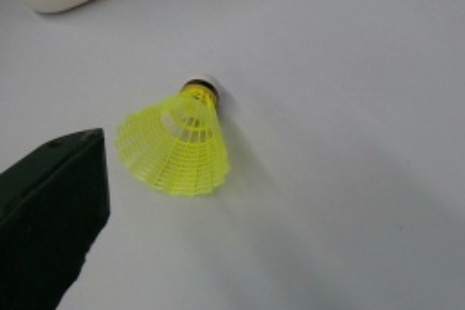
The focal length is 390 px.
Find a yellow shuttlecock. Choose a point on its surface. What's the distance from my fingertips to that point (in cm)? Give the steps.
Where the fingertips would meet: at (289, 134), depth: about 11.2 cm
Yellow shuttlecock: at (170, 143), depth: about 24.7 cm
Forward = object depth - fingertip depth = 24.7 - 11.2 = 13.5 cm
Right of the fingertips: about -6.5 cm
Down from the fingertips: about 1.3 cm
Total distance = sqrt(forward^2 + right^2 + down^2) = sqrt(13.5^2 + (-6.5)^2 + 1.3^2) = 15.0 cm
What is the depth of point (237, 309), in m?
0.195
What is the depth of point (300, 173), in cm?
24.1
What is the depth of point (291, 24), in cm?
33.1
